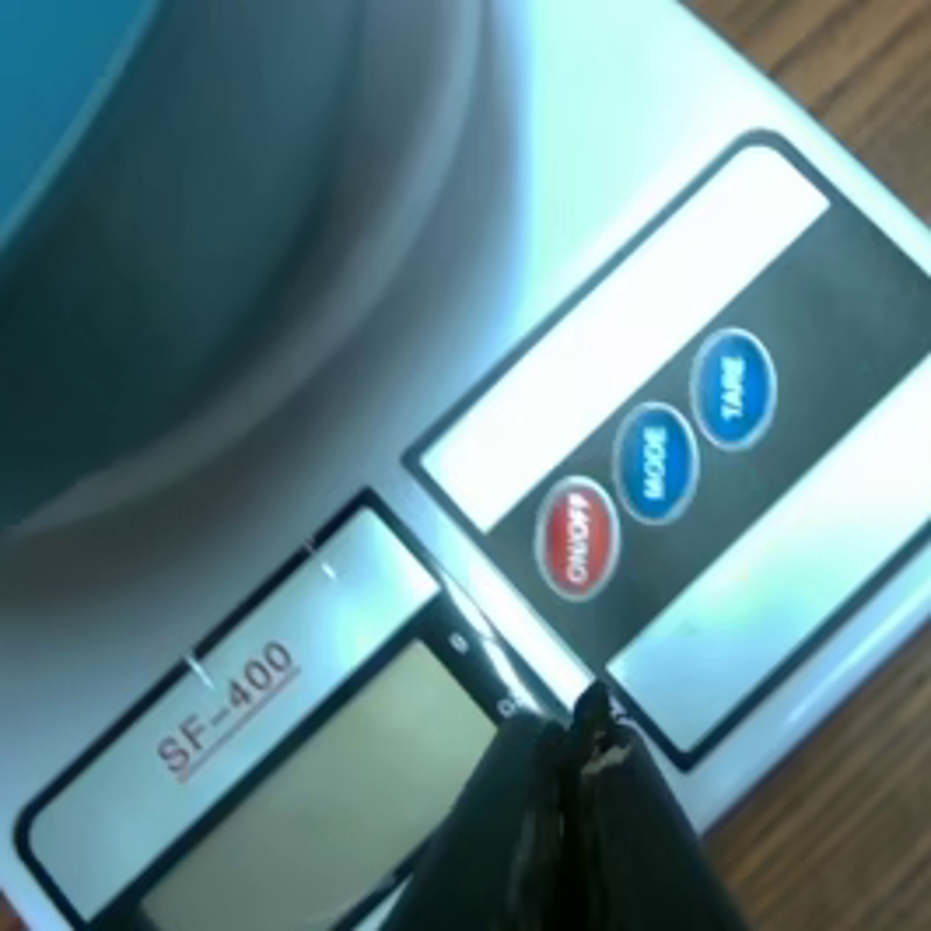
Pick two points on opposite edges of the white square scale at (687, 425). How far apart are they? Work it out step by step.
True span ≈ 15.1 cm
Edge pixels: (22, 911), (749, 68)
Apparent span = √((749 − 22)² + (911 − 68)²) = 1113 px
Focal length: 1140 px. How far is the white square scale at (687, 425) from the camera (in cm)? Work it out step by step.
Distance = focal length × true span ÷ apparent span = 1140 × 15.1 ÷ 1113 = 15.5 cm
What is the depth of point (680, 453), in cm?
15.0
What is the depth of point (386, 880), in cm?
14.6
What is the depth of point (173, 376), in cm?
12.2
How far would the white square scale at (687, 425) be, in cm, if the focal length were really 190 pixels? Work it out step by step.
Distance = focal length × true span ÷ apparent span = 190 × 15.1 ÷ 1113 = 2.6 cm
